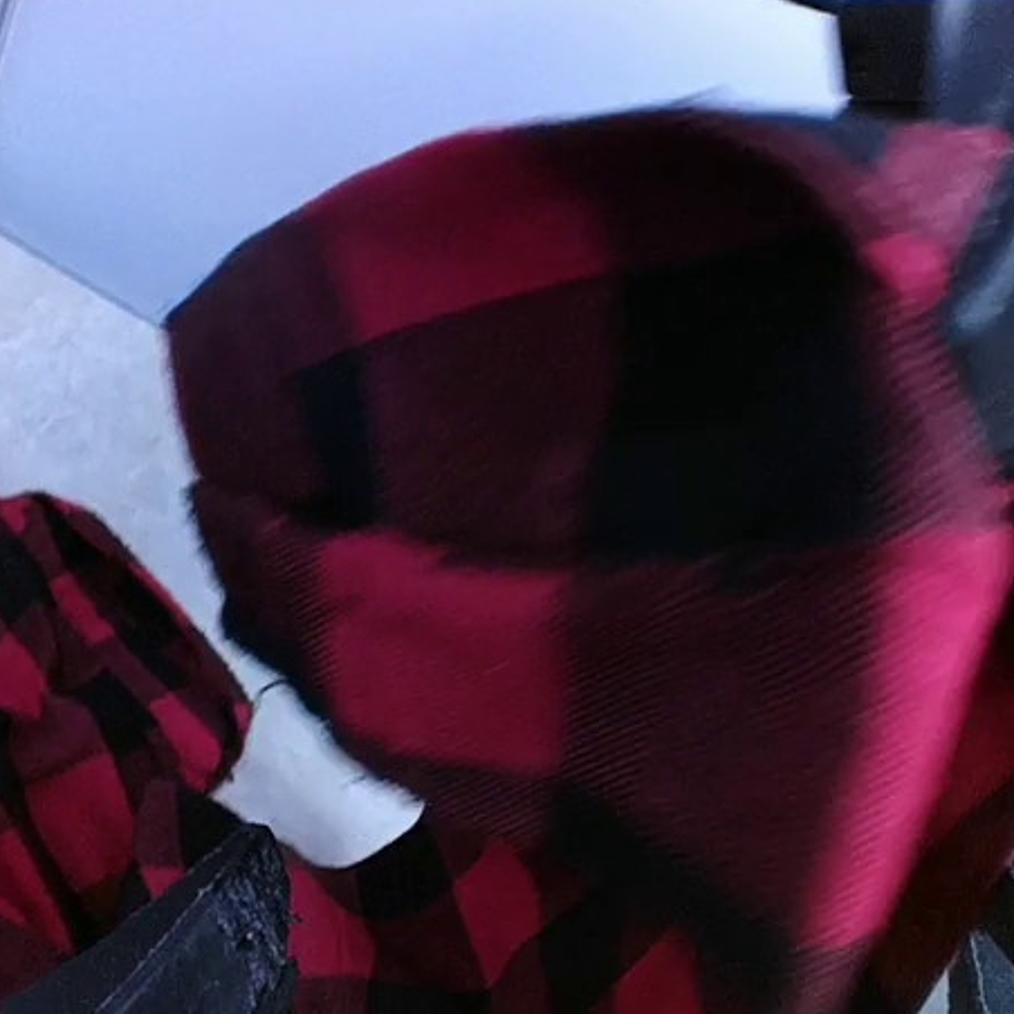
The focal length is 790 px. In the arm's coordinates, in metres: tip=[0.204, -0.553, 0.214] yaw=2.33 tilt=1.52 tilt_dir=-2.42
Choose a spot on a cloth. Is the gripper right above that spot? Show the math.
Cloth: pixel (606, 499)
Spot straight below the gripper: (610, 869)
Offset right in the image ≈ -0.024 m
Offset up in the image ≈ 0.014 m
Image right, in the arm's axes = (cos(yaw), sin(yaw)) = (cos(2.33), sin(2.33)) = (-0.688, 0.725)
Image up, in the arm's axes = (-sin(yaw), cos(yaw)) = (-0.725, -0.688)
Move = offset right · image right + offset up · image up = -0.024 · (-0.688, 0.725) + 0.014 · (-0.725, -0.688) = (0.006, -0.027) m
Target = tip + move = (0.204, -0.553) + (0.006, -0.027) = (0.210, -0.580) m
Length of the move = √(0.006² + (-0.027)²) = 0.028 m
Lined up (within 0.02 m)? 0.028 ≥ 0.02, so no
